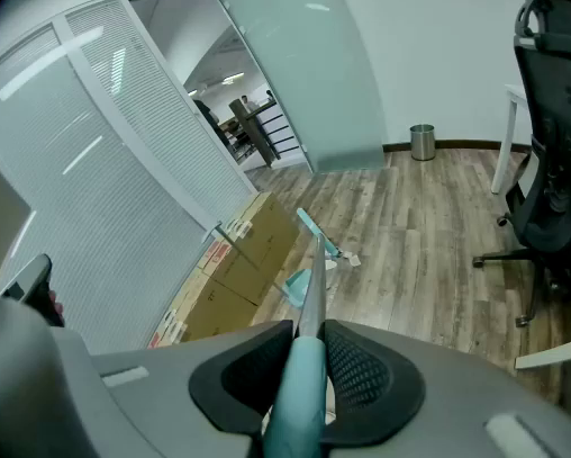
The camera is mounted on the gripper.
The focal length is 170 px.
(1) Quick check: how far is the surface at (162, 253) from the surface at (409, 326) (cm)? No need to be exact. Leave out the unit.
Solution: 140
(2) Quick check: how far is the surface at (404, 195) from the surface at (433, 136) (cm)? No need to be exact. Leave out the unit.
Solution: 72
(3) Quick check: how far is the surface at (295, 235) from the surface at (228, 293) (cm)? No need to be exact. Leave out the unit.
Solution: 69
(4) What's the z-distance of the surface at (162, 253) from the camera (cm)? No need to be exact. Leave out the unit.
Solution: 92
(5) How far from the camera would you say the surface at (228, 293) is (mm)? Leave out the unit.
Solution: 953
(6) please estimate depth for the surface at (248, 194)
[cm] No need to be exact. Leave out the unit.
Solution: 140
